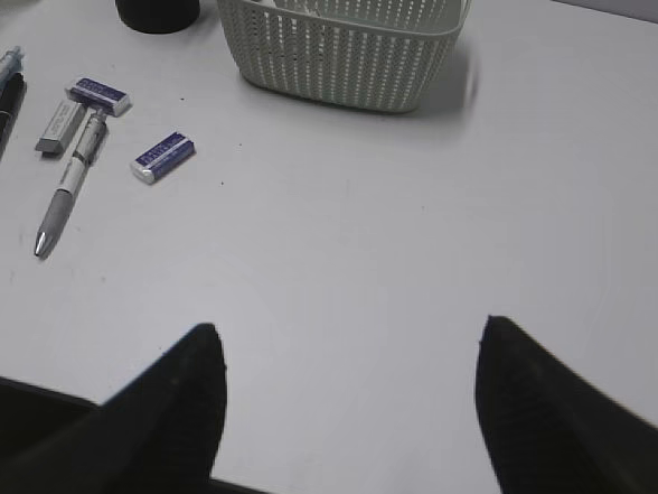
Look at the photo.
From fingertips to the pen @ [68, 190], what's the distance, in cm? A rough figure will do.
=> Looks like 36 cm.
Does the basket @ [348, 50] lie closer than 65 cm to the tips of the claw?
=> Yes.
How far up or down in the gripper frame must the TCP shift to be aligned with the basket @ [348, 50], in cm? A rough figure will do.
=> The TCP, moving up or down in the gripper's own frame to center on the basket @ [348, 50], needs to go 3 cm up.
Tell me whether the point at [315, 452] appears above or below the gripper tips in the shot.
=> The point at [315, 452] appears below the gripper tips in the shot.
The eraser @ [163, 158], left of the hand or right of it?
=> It's left for the eraser @ [163, 158].
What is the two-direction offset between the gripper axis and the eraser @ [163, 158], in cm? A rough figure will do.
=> It's 14 cm left and 4 cm down in the gripper's frame.
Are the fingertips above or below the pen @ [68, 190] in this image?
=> In the image, the fingertips are below the pen @ [68, 190].
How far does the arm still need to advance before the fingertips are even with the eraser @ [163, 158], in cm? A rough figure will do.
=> Looks like 32 cm.
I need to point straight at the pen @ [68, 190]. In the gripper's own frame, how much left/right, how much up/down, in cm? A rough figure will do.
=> Aligning the claw with the pen @ [68, 190] in the gripper's own frame takes 20 cm left and 6 cm down.
